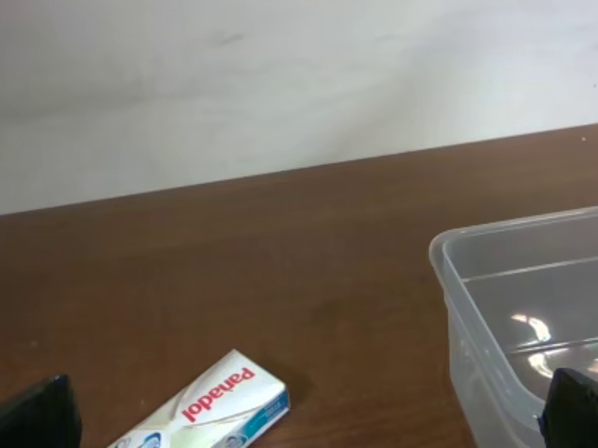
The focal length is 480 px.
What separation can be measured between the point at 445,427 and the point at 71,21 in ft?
1.764

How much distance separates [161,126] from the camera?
0.589 meters

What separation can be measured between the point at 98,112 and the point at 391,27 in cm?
35.5

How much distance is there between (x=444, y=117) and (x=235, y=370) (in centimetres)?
44.1

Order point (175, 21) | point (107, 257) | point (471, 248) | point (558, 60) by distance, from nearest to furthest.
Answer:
1. point (471, 248)
2. point (107, 257)
3. point (175, 21)
4. point (558, 60)

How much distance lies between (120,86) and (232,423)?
1.432 ft

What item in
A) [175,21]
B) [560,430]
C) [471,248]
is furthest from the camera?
[175,21]

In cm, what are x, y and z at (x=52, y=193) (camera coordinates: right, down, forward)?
(-31.2, -3.8, 62.1)

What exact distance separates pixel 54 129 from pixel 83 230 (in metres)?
0.132

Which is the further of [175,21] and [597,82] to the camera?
[597,82]

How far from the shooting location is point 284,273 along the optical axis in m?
0.427

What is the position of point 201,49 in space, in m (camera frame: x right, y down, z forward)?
(-0.110, -0.198, 0.551)

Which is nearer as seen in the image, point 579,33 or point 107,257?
point 107,257

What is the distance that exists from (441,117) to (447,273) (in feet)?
1.347

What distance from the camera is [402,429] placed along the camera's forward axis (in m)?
0.274

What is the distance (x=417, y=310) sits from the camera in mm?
360

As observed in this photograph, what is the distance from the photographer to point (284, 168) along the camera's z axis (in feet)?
2.050

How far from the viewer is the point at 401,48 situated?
1.842 ft

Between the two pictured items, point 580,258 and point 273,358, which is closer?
point 580,258

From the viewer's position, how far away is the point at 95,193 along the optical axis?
62.5 cm

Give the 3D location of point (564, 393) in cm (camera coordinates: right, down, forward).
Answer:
(4.9, 3.1, 8.6)

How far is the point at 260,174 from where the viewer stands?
0.626 meters

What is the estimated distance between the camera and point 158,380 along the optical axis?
33.9cm
